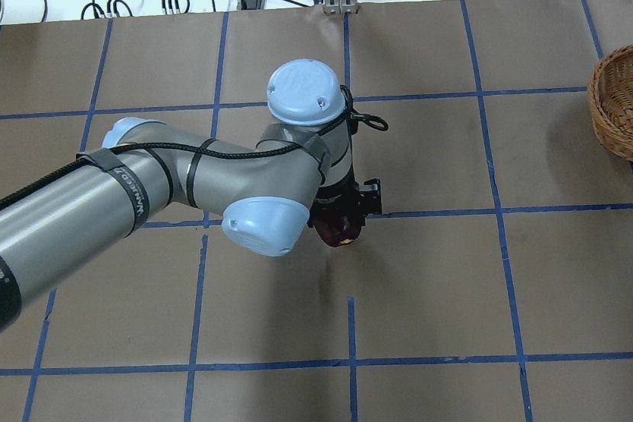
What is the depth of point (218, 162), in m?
0.517
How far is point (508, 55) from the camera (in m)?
1.002
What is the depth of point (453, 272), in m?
0.835
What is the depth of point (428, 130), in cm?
94.6
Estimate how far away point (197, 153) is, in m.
0.520
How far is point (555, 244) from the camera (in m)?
0.844
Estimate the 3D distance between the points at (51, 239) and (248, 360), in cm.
46.0
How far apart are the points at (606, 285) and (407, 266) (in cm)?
30.3
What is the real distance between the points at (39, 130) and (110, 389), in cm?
51.7
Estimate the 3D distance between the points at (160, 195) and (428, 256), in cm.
47.0
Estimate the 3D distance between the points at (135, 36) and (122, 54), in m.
0.053
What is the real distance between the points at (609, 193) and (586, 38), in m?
0.331
